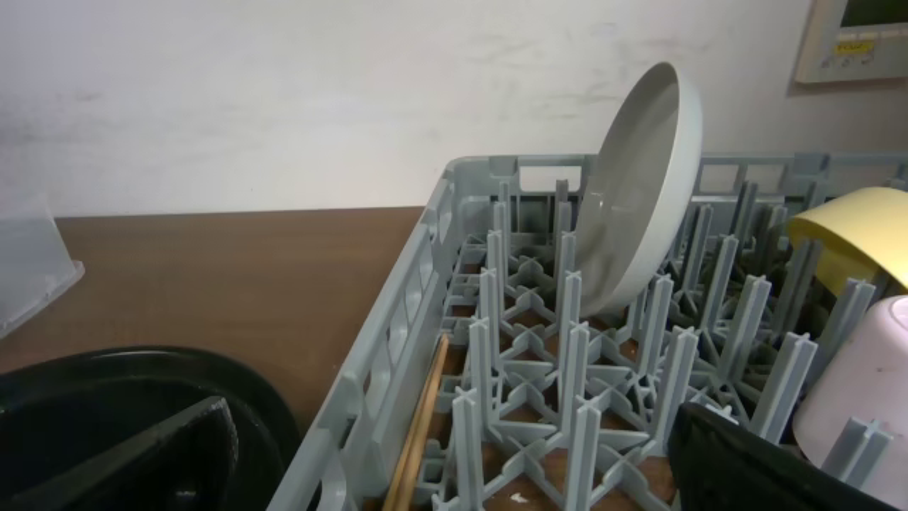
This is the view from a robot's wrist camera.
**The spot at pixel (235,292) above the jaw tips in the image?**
yes

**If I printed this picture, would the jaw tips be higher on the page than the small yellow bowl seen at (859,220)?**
no

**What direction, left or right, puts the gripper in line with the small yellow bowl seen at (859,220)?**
right

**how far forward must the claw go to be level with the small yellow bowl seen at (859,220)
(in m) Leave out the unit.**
0.189

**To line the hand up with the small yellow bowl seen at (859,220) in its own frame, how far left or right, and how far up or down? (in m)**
right by 0.246 and down by 0.024

